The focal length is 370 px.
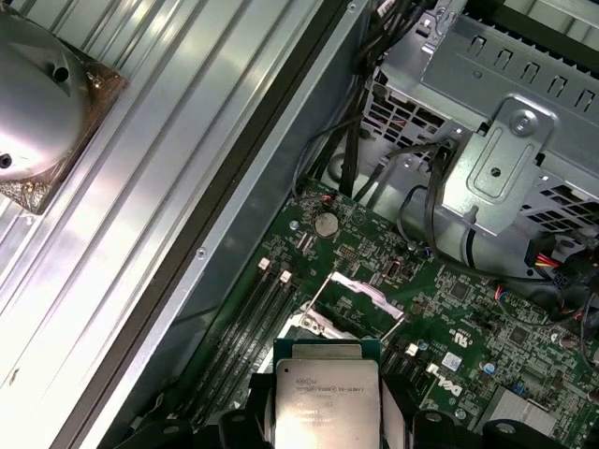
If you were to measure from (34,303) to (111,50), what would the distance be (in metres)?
0.263

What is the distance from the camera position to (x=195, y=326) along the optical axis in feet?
0.883

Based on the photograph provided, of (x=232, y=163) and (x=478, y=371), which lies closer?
(x=232, y=163)

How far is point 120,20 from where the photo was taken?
0.373 m

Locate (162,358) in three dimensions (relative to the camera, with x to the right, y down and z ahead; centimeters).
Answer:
(-9.1, 8.6, 24.5)

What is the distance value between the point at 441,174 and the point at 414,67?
0.073 m

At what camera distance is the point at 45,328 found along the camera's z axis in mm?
351

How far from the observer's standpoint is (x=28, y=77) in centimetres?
29.7

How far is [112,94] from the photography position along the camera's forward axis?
357 millimetres

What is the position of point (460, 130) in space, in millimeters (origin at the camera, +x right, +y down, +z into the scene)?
(107, -66, 243)

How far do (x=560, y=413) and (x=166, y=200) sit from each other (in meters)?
0.383

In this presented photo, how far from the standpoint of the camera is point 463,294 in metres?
0.305

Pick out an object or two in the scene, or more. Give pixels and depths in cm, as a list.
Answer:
- cpu [327, 405]: 14.2 cm

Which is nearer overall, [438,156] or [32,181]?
[438,156]

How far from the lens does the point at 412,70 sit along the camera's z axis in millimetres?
243

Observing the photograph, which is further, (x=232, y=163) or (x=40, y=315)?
(x=40, y=315)

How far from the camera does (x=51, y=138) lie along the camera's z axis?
335 millimetres

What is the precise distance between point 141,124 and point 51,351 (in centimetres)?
23.4
